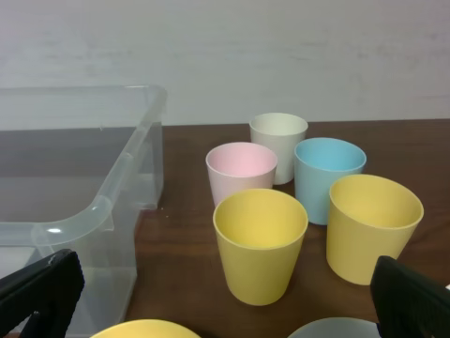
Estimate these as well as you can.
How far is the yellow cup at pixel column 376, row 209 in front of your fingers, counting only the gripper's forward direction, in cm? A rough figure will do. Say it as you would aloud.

eighteen centimetres

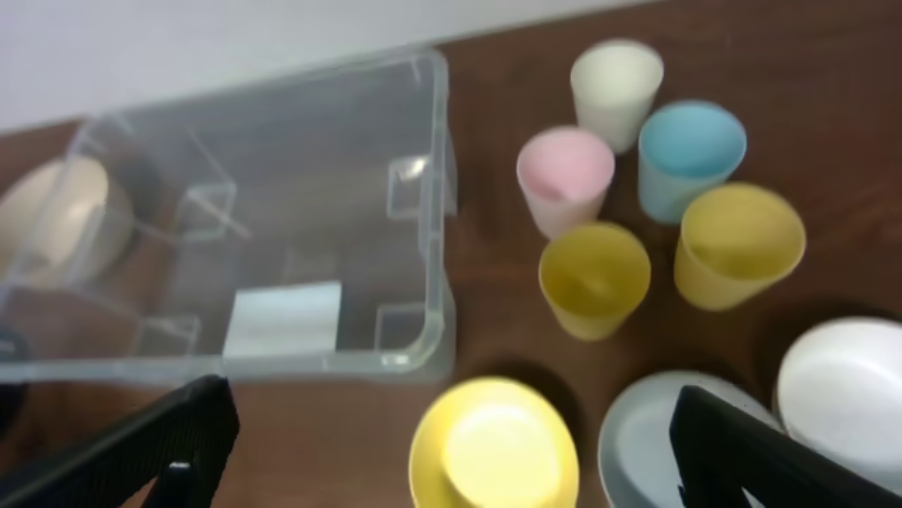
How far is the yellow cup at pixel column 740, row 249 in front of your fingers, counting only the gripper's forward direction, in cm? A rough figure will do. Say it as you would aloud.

twenty-five centimetres

